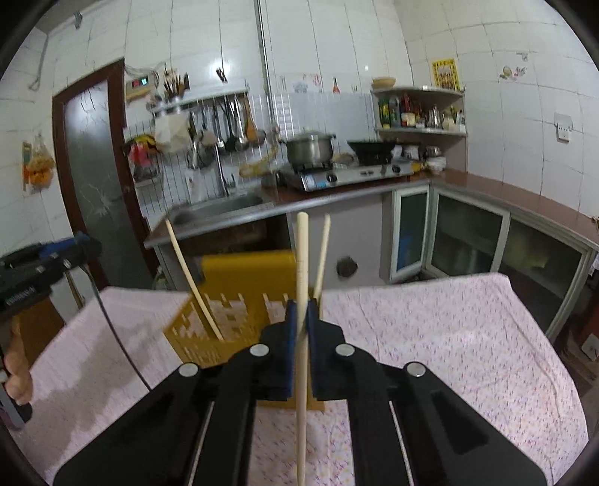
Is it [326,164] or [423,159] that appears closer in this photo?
[326,164]

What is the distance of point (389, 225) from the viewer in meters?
1.227

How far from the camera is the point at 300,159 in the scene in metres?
1.110

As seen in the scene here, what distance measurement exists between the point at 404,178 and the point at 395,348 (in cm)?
115.4

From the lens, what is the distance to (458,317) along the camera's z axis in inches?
11.66

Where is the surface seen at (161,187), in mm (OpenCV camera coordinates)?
(-857, -362, 1211)

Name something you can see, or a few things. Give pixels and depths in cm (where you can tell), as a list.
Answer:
- table [449, 337]: 26.4 cm
- pale chopstick [302, 299]

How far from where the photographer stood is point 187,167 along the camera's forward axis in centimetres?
122.7

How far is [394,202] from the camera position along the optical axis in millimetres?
1143

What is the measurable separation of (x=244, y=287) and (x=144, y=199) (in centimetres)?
137.3

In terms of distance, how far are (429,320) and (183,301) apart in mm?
470

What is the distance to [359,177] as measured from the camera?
1086 mm

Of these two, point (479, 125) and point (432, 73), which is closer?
point (479, 125)

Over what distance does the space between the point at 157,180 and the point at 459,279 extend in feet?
4.490

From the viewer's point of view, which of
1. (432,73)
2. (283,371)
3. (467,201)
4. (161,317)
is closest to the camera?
(283,371)

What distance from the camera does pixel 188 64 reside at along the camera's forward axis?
0.960 metres

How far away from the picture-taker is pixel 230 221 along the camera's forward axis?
87.3 cm

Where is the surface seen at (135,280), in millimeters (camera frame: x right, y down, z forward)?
(-1202, 260, 1362)
